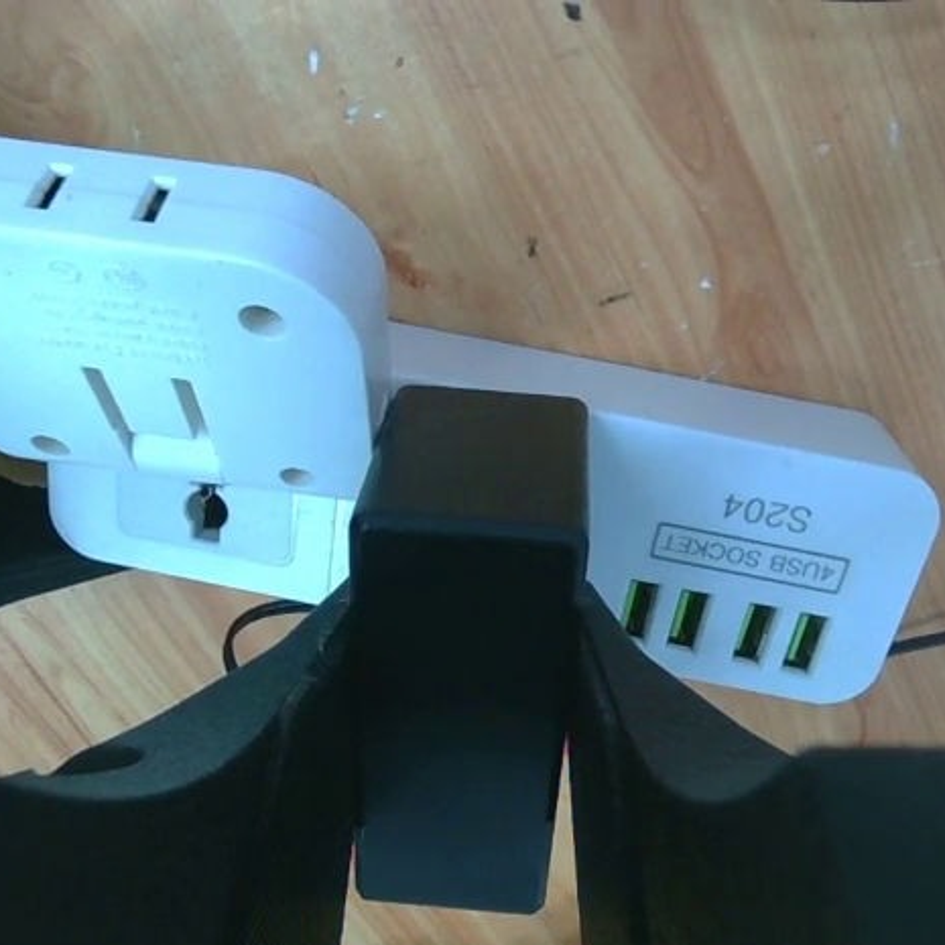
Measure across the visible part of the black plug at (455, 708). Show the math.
True size ≈ 8.1 cm
Endpoints: (439, 905), (481, 392)
Apparent size = √((481 - 439)² + (905 - 392)²) = 515 px
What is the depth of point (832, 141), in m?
0.15
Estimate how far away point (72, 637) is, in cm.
21.7
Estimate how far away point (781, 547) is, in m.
0.15
